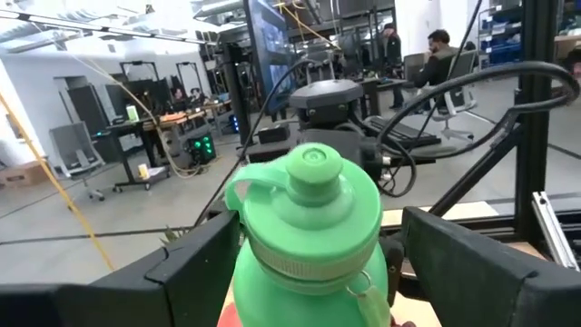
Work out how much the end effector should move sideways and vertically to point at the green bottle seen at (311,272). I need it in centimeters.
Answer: 0.4 centimeters to the left, 0.7 centimeters down
